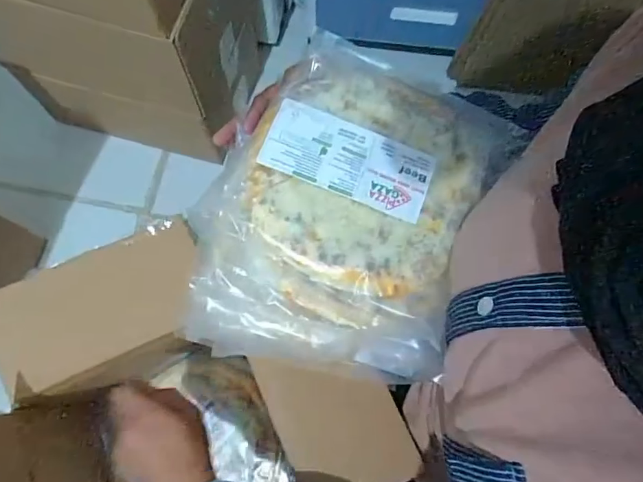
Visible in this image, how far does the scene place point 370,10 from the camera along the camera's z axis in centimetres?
68.4

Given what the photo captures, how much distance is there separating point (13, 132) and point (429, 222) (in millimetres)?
682

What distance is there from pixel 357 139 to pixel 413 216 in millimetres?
81

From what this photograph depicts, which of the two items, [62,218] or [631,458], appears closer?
[631,458]

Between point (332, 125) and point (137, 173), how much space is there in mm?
430

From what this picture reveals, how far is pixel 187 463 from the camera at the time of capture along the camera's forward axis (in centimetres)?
39.4

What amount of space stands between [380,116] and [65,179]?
523 mm

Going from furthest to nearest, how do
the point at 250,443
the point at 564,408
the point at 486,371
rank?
the point at 250,443 > the point at 486,371 > the point at 564,408

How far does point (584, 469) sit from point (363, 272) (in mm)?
189

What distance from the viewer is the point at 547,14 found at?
1.855 feet

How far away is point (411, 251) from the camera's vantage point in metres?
0.375

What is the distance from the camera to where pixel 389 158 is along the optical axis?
39.7 centimetres

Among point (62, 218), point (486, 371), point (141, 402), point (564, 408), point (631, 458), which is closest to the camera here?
point (631, 458)

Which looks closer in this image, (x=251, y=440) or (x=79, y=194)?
(x=251, y=440)

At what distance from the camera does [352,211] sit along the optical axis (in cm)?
37.9

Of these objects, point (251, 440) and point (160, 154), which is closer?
point (251, 440)

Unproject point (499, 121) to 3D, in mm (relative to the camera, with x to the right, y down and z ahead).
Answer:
(162, -108, 423)

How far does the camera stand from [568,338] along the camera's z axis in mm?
252

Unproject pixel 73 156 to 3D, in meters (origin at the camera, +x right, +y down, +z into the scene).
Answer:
(-0.379, -0.129, 0.709)

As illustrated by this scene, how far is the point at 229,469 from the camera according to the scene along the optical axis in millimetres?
553

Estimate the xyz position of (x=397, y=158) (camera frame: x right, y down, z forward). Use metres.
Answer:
(0.065, -0.070, 0.397)

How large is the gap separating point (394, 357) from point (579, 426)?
16.7cm

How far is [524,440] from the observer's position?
257 mm
